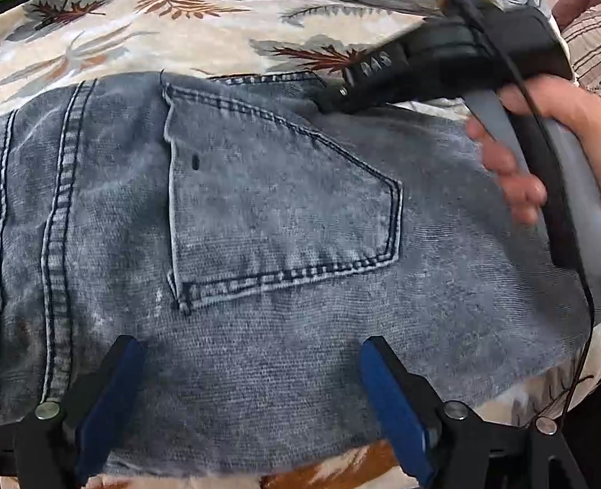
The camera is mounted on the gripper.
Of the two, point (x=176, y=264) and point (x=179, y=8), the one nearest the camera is point (x=176, y=264).
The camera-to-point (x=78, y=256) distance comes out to 0.109 m.
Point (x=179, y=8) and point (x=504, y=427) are 0.491 m apart.
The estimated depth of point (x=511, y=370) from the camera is 0.136 m.
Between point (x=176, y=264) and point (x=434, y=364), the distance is 0.110 m.
